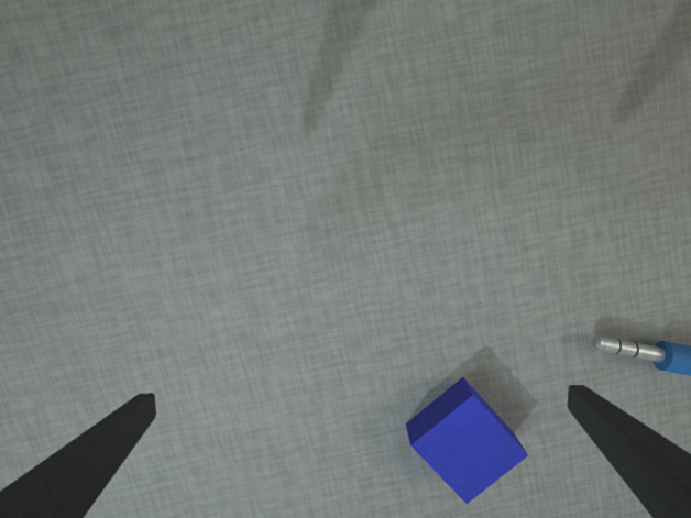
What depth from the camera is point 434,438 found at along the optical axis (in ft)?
0.632

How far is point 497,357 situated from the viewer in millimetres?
204

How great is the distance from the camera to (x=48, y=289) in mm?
198

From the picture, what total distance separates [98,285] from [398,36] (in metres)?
0.156

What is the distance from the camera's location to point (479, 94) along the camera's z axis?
18.3 centimetres

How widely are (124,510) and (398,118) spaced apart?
0.684 feet

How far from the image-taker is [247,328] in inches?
7.92

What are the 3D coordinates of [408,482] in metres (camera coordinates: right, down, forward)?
(0.029, 0.100, 0.215)

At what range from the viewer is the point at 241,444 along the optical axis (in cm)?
21.1

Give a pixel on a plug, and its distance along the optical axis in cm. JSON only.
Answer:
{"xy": [665, 355], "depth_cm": 19.4}

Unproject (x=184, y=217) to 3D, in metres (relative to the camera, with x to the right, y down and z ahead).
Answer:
(-0.065, -0.017, 0.192)

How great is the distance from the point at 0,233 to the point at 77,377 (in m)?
0.066

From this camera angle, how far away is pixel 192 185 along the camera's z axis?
19.0 cm

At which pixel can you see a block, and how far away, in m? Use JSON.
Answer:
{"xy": [464, 440], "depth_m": 0.193}

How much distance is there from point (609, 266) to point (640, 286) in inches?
0.66

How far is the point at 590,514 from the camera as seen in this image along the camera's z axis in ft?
0.716
